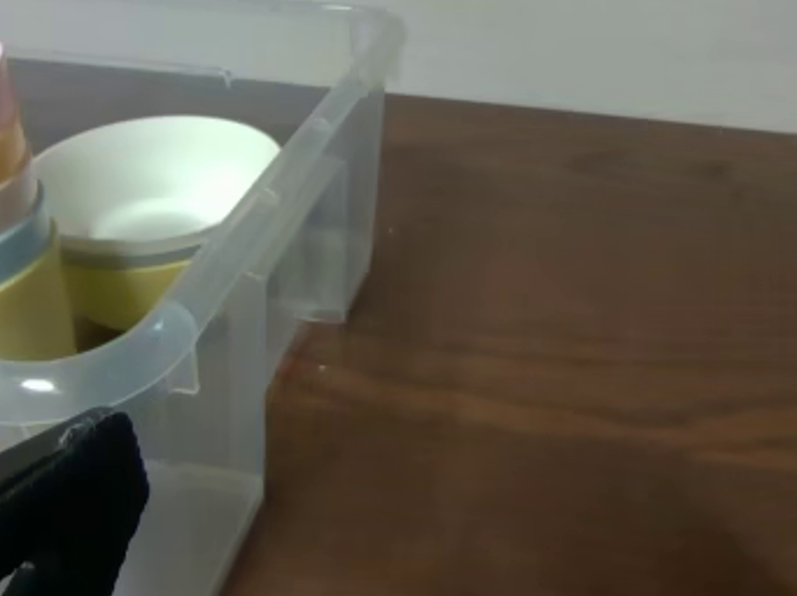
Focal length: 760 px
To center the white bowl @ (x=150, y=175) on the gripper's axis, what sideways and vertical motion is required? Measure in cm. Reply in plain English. The in-plane displacement from the gripper axis to the white bowl @ (x=150, y=175) amounts to 17.3 cm left and 7.3 cm down.
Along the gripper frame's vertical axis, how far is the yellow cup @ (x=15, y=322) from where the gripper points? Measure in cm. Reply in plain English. The TCP, moving up or down in the gripper's own frame to center on the yellow cup @ (x=15, y=322), needs to go 6.9 cm down.
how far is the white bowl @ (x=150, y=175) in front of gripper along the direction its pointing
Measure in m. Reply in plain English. Depth-wise, along the approach, the white bowl @ (x=150, y=175) lies in front of the fingers by 0.276 m.
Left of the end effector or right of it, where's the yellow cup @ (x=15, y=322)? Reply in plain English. To line up with the yellow cup @ (x=15, y=322), the gripper must shift left.
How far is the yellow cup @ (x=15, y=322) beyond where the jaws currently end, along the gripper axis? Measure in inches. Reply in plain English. Projected onto the approach axis, the distance from the fingertips to the yellow cup @ (x=15, y=322) comes to 5.5 in.
